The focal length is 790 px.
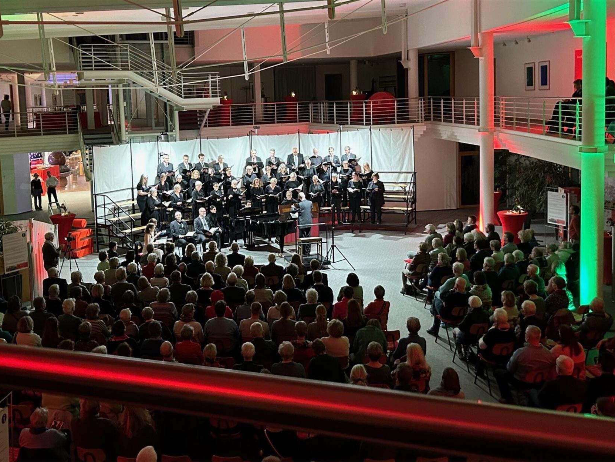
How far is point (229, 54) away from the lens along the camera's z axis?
87.5 feet

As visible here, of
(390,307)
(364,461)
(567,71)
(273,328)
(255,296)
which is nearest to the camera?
(364,461)

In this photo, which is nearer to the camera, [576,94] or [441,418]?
[441,418]

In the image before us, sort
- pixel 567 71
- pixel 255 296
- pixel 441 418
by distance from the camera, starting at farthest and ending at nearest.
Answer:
1. pixel 567 71
2. pixel 255 296
3. pixel 441 418

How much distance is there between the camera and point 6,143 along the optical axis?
2206 cm

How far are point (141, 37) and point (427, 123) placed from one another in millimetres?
10197

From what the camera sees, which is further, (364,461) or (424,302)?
(424,302)

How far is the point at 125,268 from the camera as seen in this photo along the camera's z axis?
1152 centimetres

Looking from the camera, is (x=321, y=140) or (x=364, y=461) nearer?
(x=364, y=461)

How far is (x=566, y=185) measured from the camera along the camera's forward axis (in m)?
19.3

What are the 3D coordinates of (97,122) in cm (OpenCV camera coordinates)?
(-709, -364, 2663)

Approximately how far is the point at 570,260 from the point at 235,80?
854 inches

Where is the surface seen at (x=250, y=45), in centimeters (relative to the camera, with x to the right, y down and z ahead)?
(-191, -622, 2645)

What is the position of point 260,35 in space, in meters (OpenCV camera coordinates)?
(-1.58, -6.56, 26.46)

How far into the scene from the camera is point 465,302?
976cm

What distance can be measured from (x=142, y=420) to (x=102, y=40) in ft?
72.3

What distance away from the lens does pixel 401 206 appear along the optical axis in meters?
21.8

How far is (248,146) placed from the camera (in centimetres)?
2167

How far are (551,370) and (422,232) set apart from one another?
42.6ft

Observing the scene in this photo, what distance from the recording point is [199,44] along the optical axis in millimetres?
26614

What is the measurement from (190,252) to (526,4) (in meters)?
7.60

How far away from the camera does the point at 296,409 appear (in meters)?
0.84

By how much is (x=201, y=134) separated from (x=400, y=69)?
811 cm
